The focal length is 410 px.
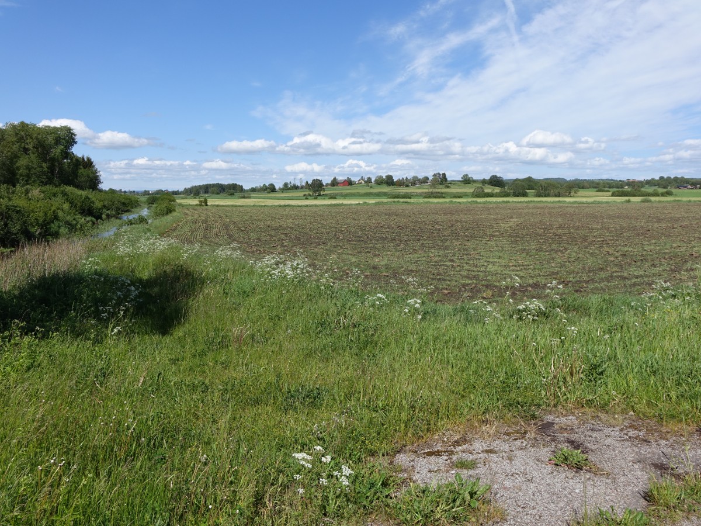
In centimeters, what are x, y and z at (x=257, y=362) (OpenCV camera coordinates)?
(-142, 152, 630)

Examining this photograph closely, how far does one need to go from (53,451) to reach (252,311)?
17.6 ft

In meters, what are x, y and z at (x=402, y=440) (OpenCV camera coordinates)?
(0.52, 1.77, 4.09)

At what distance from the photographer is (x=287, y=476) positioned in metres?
3.34

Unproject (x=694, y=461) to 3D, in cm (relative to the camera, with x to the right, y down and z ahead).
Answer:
(289, 167, 344)

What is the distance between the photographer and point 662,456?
3.53 meters

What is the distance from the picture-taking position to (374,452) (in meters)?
3.88

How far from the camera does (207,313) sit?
8.58 metres

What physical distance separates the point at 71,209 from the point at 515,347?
135 ft

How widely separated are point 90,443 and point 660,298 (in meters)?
12.2

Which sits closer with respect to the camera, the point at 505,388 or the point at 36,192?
the point at 505,388

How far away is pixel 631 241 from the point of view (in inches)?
1036

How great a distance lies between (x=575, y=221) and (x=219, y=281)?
43527 millimetres

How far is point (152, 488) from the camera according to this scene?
3.10 metres

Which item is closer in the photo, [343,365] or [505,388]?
[505,388]

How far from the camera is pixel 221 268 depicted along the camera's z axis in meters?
12.5

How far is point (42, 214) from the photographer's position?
25.0 metres

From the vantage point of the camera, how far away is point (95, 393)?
4.91 meters

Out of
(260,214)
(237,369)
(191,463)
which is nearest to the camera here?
(191,463)

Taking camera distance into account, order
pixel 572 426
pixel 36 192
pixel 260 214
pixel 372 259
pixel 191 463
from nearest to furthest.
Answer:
pixel 191 463
pixel 572 426
pixel 372 259
pixel 36 192
pixel 260 214

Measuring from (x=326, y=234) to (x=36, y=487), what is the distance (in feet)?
100

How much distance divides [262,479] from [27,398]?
3.01 meters
